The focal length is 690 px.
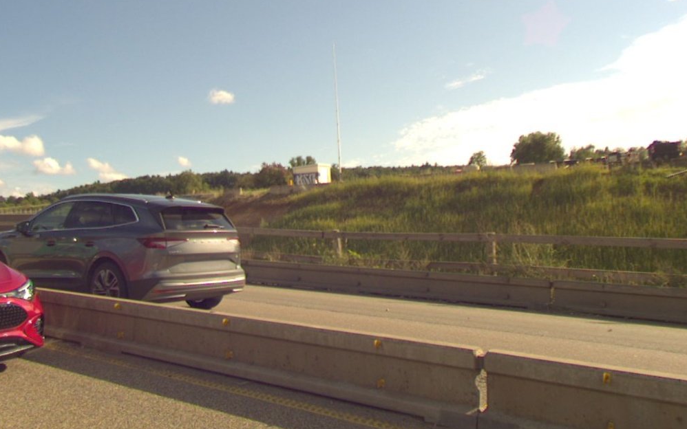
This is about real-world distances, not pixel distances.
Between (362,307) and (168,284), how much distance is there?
3.94 m

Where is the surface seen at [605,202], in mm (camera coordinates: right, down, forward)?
(16133, -744, 44685)

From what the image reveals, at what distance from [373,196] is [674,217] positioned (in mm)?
24789

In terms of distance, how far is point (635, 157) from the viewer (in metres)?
52.4

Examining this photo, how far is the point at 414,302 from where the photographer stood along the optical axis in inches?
481

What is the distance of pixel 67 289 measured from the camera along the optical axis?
8779 millimetres

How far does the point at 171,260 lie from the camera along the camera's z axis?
7550 mm

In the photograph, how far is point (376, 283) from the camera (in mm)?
13416

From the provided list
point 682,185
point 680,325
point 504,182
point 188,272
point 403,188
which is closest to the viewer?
point 188,272

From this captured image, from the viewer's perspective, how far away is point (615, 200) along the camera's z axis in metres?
44.5

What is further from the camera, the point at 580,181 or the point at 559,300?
the point at 580,181

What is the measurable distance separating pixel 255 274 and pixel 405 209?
4736 cm

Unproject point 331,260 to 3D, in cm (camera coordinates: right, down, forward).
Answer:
(-16, 54, 827)

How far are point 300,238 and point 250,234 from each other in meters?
0.66

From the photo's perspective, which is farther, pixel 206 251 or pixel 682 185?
pixel 682 185

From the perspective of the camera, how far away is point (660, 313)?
10624 millimetres

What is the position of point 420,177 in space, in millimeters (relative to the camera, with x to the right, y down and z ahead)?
(6617, -3201, 61029)

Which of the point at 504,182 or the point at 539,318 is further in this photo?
the point at 504,182

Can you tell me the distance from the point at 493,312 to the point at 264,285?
208 inches

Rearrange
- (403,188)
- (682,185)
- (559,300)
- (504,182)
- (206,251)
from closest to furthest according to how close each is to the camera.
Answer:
(206,251)
(559,300)
(682,185)
(504,182)
(403,188)

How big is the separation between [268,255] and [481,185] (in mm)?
48126

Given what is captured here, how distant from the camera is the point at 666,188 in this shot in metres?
44.3

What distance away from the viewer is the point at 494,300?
1203 centimetres
